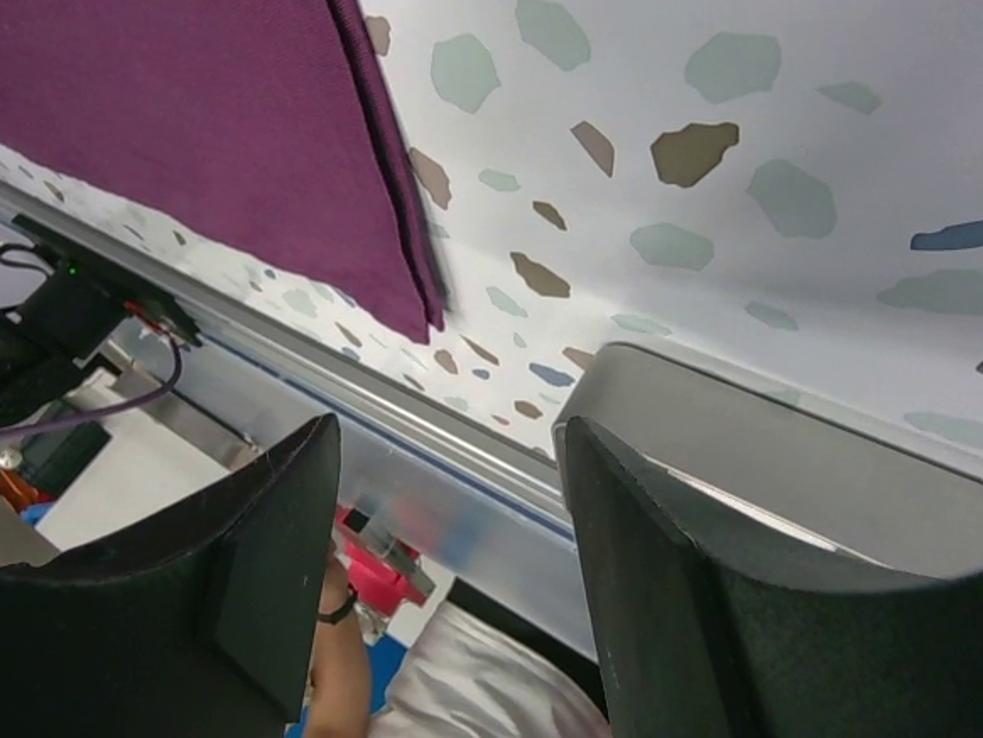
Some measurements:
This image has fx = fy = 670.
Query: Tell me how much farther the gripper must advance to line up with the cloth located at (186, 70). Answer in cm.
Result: 10.5
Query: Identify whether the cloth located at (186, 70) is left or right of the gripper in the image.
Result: left
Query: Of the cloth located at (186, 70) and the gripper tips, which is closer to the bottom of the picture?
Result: the gripper tips
